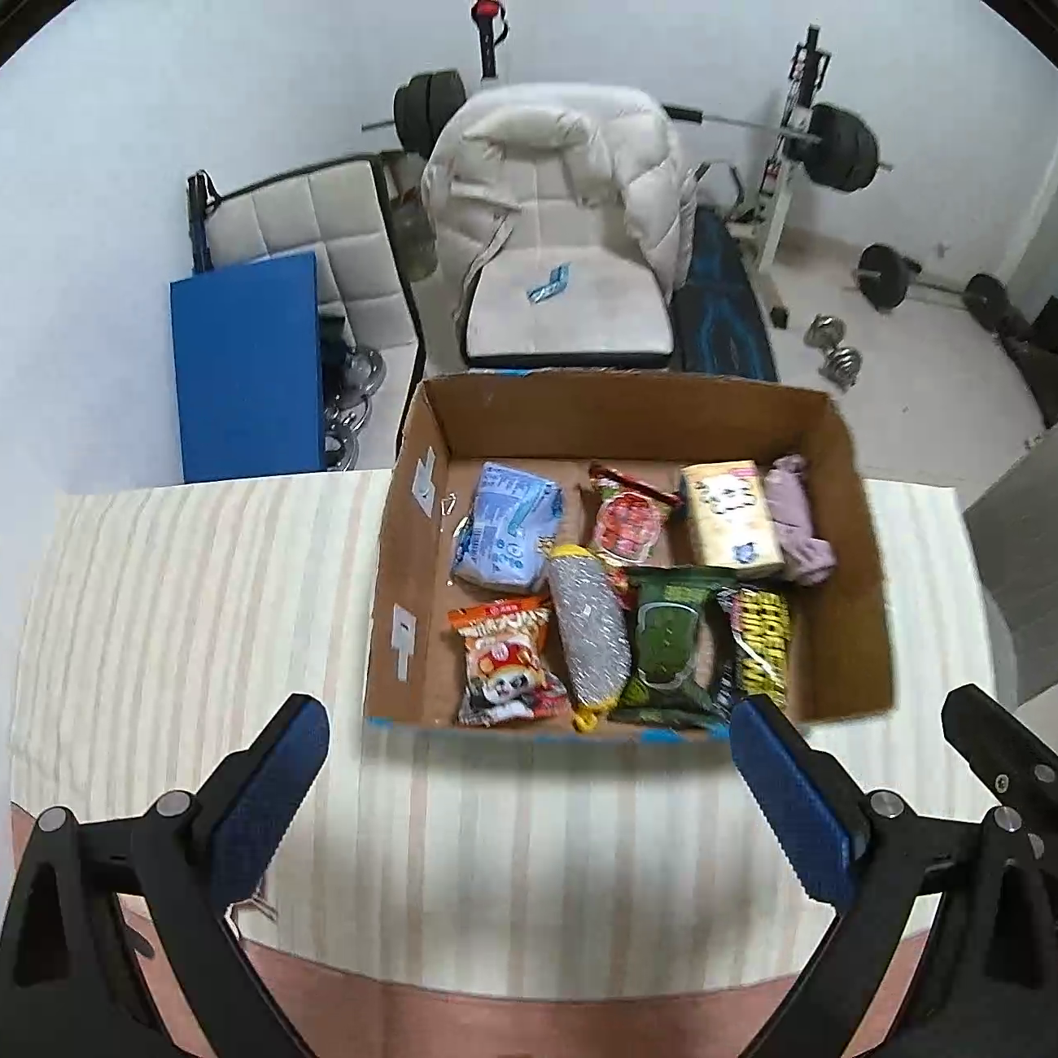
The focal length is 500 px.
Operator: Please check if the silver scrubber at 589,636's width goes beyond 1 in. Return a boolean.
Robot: true
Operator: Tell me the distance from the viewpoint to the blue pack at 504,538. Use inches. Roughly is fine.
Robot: Maybe 15 in.
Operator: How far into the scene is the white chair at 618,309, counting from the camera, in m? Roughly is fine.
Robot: It's about 0.93 m away.
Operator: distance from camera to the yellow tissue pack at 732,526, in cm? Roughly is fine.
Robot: Around 35 cm.
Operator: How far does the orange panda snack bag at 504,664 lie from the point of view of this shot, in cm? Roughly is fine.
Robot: The camera is 33 cm from the orange panda snack bag at 504,664.
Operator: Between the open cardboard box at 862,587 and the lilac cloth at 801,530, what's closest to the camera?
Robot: The open cardboard box is nearer the lens.
